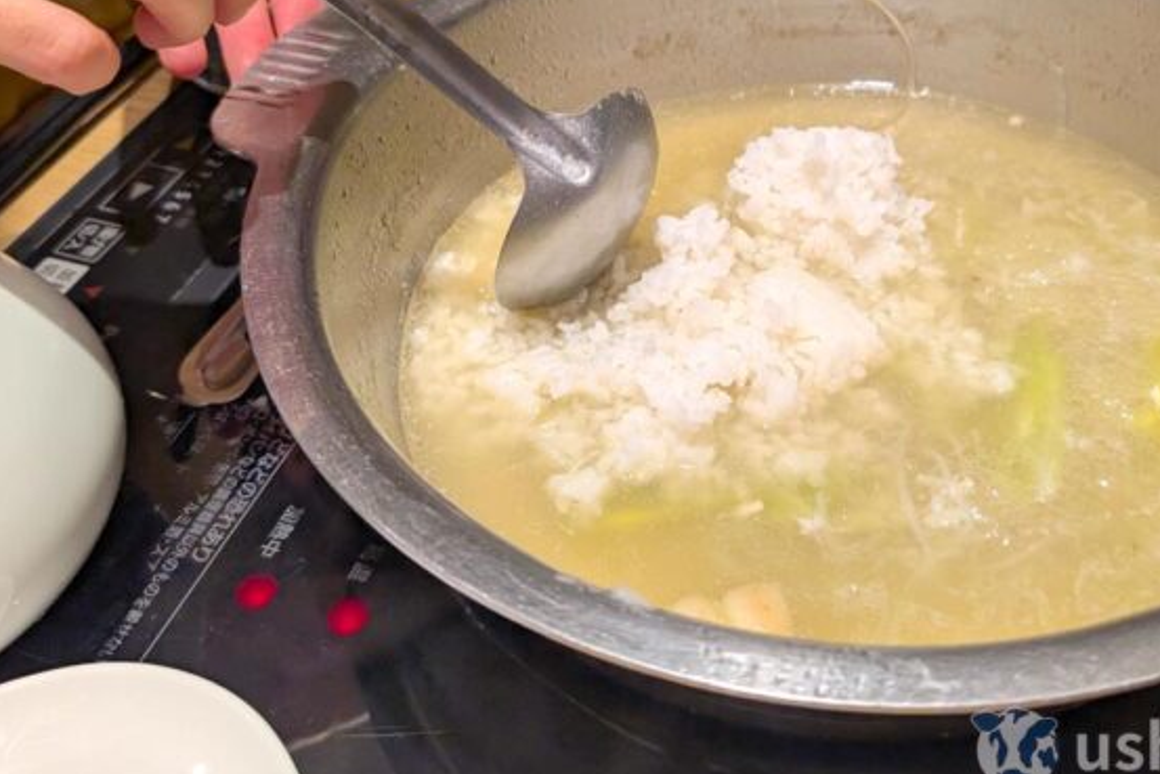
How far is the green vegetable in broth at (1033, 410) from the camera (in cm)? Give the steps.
Opposite edges: (1033, 321), (1033, 497)
Physical size ≈ 4.9 cm
Apparent size = 497 - 321 = 176 px
Focal length ≈ 1260 px
Depth = focal length * physical size / apparent size = 1260 * 4.9 / 176 = 35.1 cm
